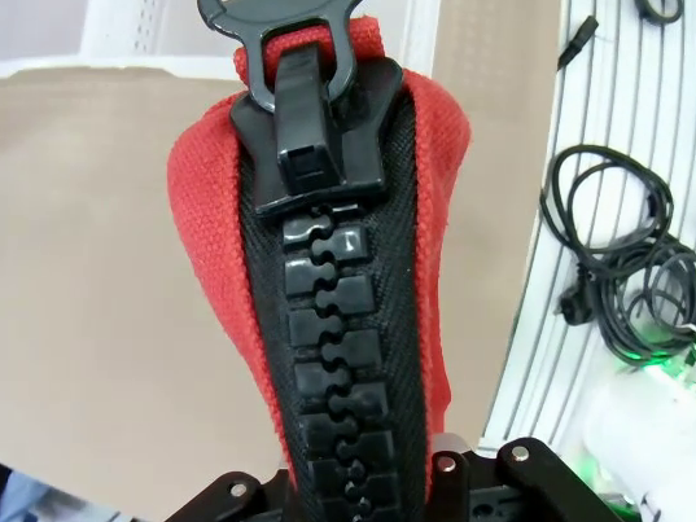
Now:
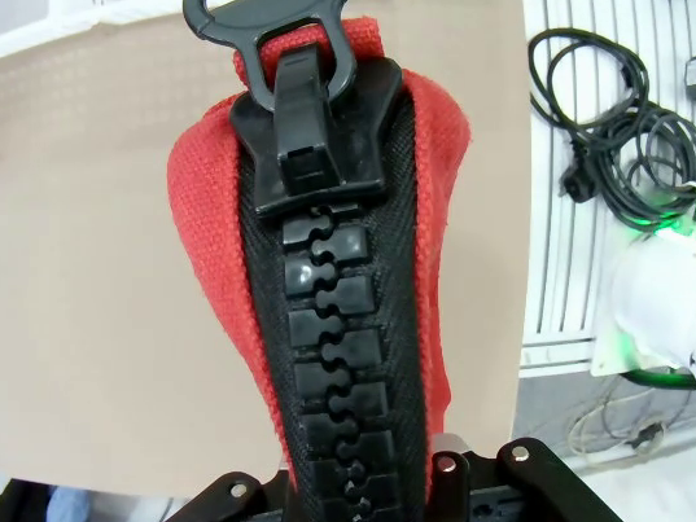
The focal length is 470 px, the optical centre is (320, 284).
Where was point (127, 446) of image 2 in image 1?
[86, 455]
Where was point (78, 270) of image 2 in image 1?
[72, 289]
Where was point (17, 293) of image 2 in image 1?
[14, 293]
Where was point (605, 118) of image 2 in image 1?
[619, 245]
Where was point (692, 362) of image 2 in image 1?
[644, 502]
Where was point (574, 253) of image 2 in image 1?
[557, 370]
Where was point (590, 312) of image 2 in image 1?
[561, 428]
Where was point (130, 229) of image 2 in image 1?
[125, 267]
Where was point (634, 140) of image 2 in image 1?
[643, 272]
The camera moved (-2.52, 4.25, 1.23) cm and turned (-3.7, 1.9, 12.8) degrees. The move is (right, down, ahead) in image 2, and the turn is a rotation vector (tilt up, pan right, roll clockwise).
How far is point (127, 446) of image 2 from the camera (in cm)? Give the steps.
Match in image 1: (86, 455)
Lens distortion: too large to triangulate
Depth by eye ≈ 41.9 cm
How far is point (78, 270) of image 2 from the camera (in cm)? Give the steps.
Match in image 1: (72, 289)
Lens distortion: too large to triangulate
Depth by eye ≈ 35.8 cm
